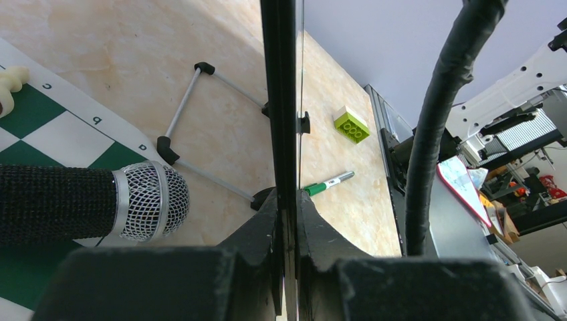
How far from the tips of my gripper is the microphone at (63,203)? Tell me briefly.
Answer:
11.1 cm away.
